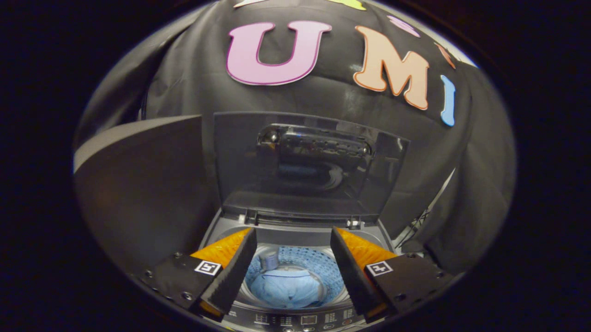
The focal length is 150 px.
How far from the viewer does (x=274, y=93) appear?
0.355 meters

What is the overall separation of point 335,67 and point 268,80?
0.188m

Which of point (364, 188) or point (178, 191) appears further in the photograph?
point (364, 188)

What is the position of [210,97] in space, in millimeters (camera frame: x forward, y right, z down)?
(351, -270, -263)

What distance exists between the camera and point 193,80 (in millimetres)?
310

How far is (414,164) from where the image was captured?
0.456 meters

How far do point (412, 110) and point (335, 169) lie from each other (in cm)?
36.7

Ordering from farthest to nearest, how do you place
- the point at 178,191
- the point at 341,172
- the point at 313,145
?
the point at 341,172
the point at 313,145
the point at 178,191

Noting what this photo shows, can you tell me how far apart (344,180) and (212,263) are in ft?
1.134

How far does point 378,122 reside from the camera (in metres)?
0.386

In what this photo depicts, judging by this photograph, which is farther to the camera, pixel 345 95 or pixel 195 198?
pixel 345 95

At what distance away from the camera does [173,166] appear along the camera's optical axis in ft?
0.532

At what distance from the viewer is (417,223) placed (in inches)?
32.62

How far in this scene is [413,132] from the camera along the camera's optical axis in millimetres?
391

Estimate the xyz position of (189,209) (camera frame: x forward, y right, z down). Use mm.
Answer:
(213, -196, 77)

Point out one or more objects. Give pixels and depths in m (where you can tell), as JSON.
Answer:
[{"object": "dark grey panel", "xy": [138, 185]}, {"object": "thin stand", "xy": [417, 221], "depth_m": 0.769}, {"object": "small grey cylinder", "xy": [268, 260]}, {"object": "lid", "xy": [307, 162]}, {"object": "washer", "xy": [295, 276]}, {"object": "control strip", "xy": [295, 319]}]

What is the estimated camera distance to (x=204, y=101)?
1.167 feet

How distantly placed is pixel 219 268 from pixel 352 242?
4.49 inches
